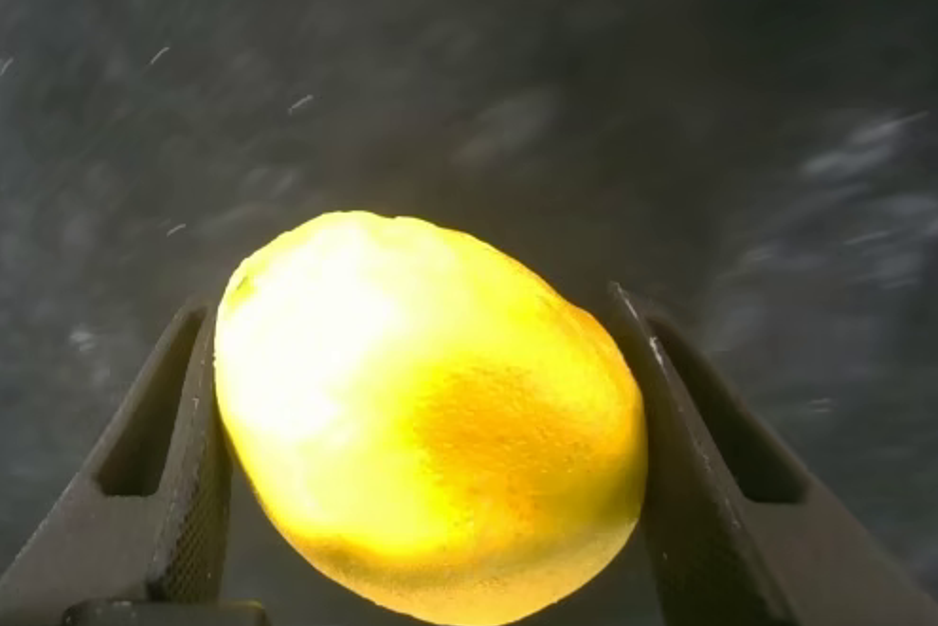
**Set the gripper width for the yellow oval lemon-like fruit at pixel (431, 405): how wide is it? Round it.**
8 cm

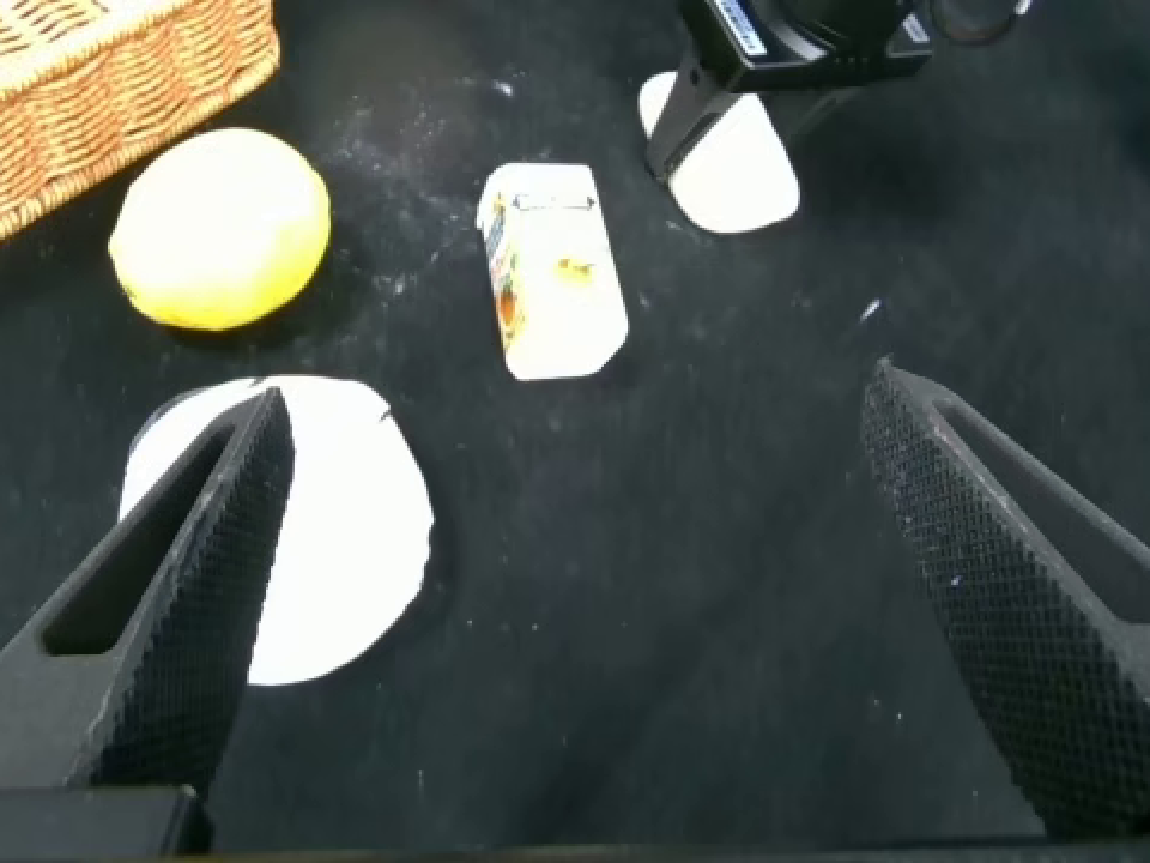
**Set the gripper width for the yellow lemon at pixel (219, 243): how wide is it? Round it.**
8 cm

